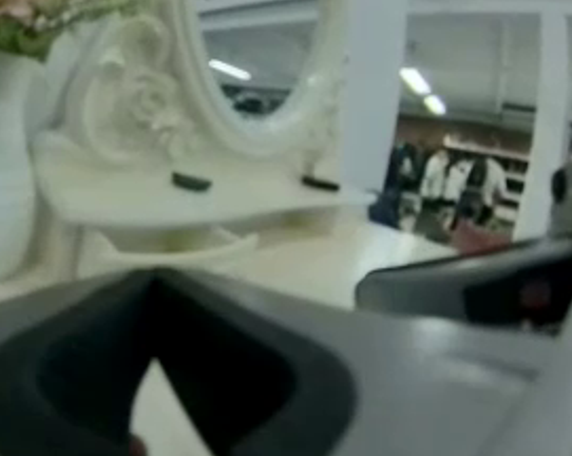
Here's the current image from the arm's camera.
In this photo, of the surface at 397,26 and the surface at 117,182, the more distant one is the surface at 397,26.
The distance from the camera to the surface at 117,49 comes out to 279 millimeters.
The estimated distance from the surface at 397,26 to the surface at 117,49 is 1270 millimeters.
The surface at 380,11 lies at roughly 990 millimeters from the camera.
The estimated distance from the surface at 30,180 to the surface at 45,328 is 223 millimeters.
